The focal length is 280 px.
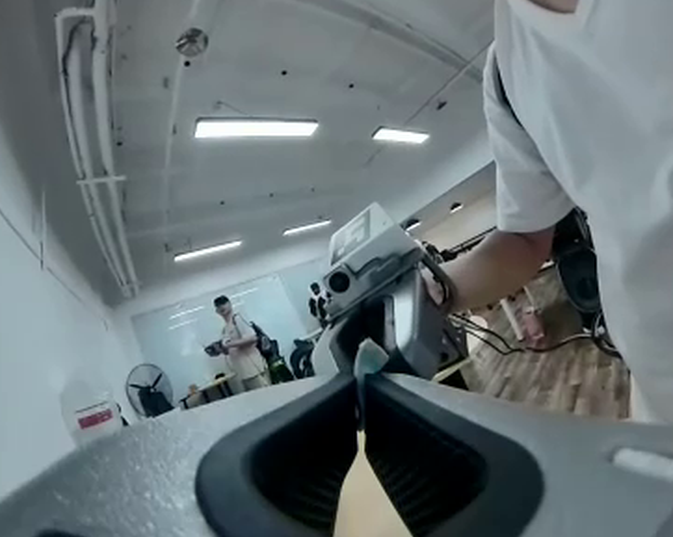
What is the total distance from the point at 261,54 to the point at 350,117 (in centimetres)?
195.0

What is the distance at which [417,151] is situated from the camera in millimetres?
5219

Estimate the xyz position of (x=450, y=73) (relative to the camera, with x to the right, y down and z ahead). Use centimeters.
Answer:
(171.2, -294.2, 341.3)

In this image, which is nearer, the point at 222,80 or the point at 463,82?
the point at 222,80

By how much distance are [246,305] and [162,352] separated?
1.750m

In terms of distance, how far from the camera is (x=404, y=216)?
557.2 centimetres

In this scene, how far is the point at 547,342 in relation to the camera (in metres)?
2.122

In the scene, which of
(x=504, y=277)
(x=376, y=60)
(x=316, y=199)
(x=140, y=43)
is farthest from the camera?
(x=316, y=199)

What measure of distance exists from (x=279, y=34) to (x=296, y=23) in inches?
7.67

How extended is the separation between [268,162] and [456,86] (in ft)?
10.651

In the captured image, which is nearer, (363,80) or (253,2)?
(253,2)

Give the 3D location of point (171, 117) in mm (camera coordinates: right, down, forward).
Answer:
(-1339, -1166, 1882)

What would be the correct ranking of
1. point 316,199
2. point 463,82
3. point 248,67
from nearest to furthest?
point 248,67, point 463,82, point 316,199

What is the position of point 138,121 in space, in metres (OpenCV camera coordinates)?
(-2.171, -1.518, 2.443)

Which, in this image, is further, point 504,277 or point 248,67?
point 248,67

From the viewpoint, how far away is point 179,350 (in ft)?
15.539

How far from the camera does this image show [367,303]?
0.739 ft

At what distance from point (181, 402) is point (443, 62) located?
6.392 meters

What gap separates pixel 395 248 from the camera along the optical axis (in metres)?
0.234

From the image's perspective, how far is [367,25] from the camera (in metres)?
2.092

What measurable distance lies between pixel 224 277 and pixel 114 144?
3.188 m

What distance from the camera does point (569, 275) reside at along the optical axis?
5.530 ft

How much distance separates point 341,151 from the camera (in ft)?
15.996
